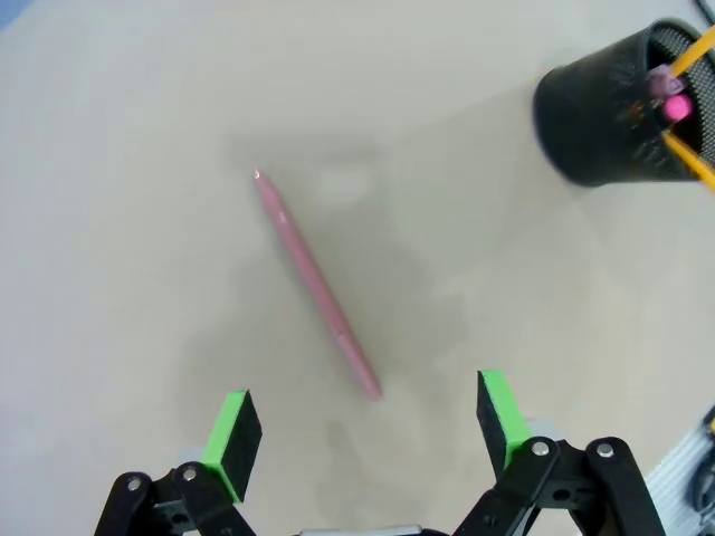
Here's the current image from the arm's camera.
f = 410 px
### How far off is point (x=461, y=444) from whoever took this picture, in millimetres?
That's 246 millimetres.

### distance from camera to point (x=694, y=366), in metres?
0.270 metres from the camera.

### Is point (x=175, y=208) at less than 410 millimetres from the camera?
yes

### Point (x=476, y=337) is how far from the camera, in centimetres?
23.6 centimetres, roughly.

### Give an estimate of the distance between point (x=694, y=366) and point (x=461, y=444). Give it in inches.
That's roughly 9.4 inches.

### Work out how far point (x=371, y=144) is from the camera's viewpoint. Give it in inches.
Approximately 8.3 inches.

